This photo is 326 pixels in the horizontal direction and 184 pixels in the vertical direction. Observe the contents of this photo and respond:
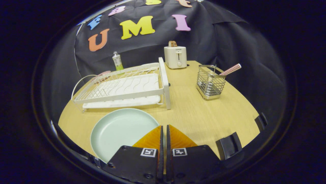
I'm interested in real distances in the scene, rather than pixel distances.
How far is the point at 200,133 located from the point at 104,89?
46.2 centimetres

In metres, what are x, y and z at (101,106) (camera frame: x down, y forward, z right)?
(0.052, 0.227, -0.234)

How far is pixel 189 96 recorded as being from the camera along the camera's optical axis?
28.0 cm

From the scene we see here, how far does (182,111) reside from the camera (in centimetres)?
22.4

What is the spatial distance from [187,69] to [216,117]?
41.0 cm

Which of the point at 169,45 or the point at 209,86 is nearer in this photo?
the point at 209,86

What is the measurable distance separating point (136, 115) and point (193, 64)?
62.0 cm

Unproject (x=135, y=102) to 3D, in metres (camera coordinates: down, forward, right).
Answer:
(0.027, 0.233, -0.089)

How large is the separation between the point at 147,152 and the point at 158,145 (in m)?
0.03

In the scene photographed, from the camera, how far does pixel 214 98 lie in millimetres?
253

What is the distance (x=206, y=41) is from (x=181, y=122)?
3.164 feet

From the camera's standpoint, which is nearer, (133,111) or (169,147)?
(169,147)

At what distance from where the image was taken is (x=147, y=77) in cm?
40.6

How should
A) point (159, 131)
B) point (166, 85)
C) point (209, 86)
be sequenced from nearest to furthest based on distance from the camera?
point (159, 131), point (166, 85), point (209, 86)

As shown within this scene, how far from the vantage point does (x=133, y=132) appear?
0.531 ft

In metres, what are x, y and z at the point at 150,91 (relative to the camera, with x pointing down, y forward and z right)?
(-0.008, 0.198, -0.038)

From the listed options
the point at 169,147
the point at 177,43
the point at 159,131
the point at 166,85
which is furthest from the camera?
the point at 177,43

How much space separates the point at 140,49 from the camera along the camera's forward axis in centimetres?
66.2

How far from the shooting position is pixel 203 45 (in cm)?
66.9

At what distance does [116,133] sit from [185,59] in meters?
0.52

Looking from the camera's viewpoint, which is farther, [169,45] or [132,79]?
[169,45]

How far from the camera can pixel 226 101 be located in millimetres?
233

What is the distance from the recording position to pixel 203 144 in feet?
0.40
